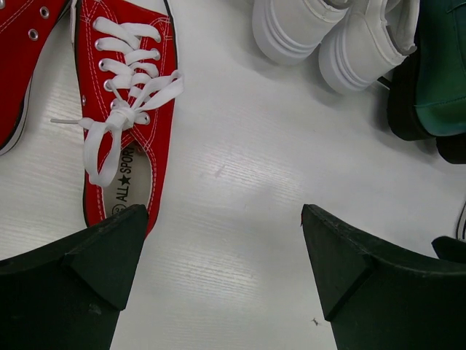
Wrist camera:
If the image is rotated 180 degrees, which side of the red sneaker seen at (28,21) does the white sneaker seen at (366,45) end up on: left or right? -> Left
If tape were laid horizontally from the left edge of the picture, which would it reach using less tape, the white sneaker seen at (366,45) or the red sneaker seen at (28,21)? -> The red sneaker
